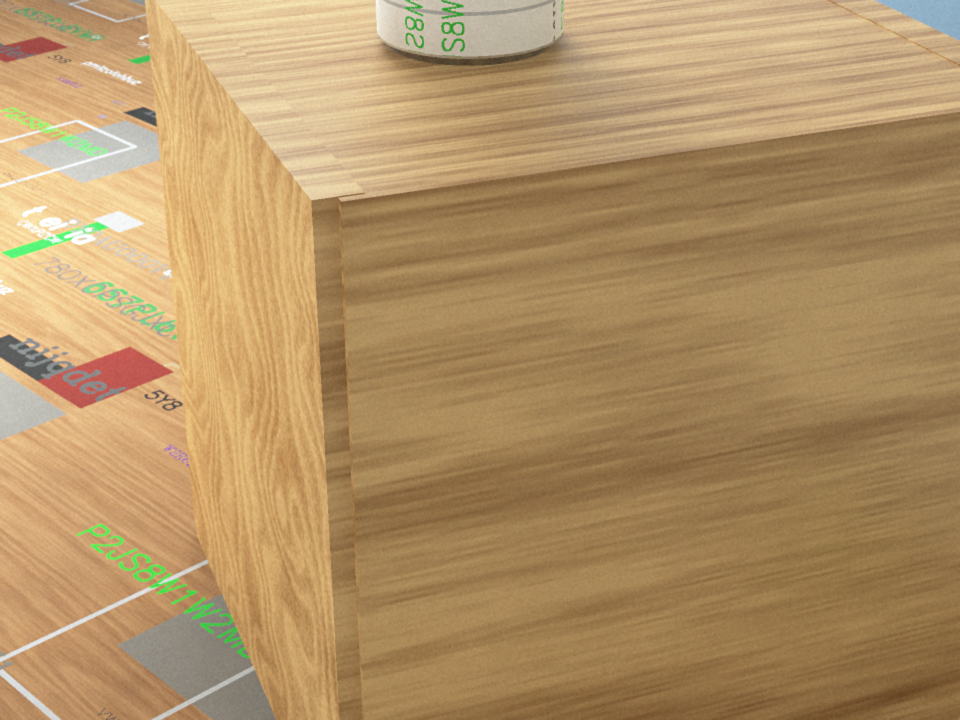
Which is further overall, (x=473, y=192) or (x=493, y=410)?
(x=493, y=410)

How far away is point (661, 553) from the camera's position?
66.5cm

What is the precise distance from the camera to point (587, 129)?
612 mm

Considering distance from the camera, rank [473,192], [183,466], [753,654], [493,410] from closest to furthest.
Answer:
[473,192] < [493,410] < [753,654] < [183,466]

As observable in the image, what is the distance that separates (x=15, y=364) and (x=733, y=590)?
55.5 centimetres

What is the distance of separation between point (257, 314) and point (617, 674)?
19.6 cm

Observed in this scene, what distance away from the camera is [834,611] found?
712 mm

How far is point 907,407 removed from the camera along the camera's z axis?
0.678m

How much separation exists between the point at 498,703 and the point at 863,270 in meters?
0.211

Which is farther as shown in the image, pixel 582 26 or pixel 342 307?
pixel 582 26

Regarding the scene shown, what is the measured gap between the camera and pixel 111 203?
1310 mm

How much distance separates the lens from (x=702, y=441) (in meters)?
0.649

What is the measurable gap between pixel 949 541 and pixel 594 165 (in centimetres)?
24.6

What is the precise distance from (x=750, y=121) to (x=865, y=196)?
50mm

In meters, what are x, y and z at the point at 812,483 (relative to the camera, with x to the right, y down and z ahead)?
(0.127, 0.047, 0.677)

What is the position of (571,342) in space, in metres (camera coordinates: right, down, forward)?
(0.032, -0.006, 0.609)

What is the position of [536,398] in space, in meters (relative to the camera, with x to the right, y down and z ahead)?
(0.020, 0.013, 0.614)

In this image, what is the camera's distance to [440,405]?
0.601m

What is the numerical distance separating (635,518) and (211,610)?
0.278 metres

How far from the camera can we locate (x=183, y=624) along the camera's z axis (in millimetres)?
840

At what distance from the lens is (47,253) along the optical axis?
1229mm

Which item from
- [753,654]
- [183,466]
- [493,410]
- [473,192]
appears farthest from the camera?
[183,466]
